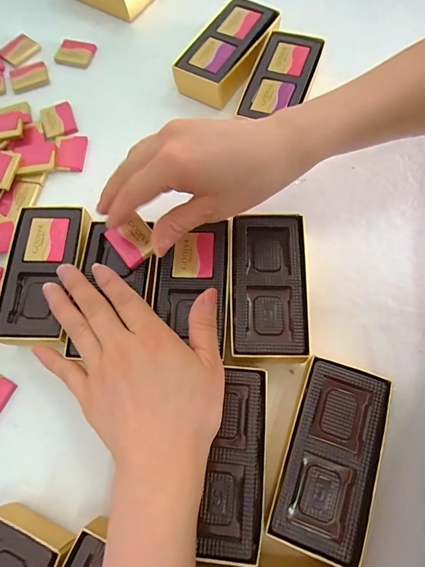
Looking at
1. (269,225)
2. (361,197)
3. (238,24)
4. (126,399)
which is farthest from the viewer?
(238,24)

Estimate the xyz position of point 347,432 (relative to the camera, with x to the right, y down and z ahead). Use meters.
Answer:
(0.089, 0.099, 0.242)

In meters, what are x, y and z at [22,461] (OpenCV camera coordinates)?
(-0.141, 0.133, 0.272)

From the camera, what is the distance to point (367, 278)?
30.4cm

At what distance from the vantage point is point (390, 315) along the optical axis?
0.293 meters

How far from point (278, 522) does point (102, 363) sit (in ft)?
0.482

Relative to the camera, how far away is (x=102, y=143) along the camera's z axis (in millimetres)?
370

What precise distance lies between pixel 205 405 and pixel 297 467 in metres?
0.077

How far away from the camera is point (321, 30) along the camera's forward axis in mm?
453

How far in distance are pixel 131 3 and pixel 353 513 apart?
52.3cm

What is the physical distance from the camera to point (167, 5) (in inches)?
17.28

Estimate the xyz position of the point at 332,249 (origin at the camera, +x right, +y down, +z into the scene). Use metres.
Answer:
(0.103, -0.029, 0.314)

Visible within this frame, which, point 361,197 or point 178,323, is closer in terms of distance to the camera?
point 178,323

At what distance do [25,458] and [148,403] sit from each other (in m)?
0.131

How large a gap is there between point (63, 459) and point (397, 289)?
291mm

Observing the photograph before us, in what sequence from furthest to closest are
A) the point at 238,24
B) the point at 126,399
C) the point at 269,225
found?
the point at 238,24
the point at 269,225
the point at 126,399

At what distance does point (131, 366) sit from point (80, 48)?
1.225ft

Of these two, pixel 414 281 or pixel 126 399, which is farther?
pixel 414 281

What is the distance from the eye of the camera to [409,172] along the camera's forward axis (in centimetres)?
33.8

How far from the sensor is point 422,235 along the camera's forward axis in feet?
1.024

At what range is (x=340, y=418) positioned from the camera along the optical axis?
9.70 inches

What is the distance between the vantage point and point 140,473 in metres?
0.195

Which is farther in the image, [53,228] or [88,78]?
[88,78]
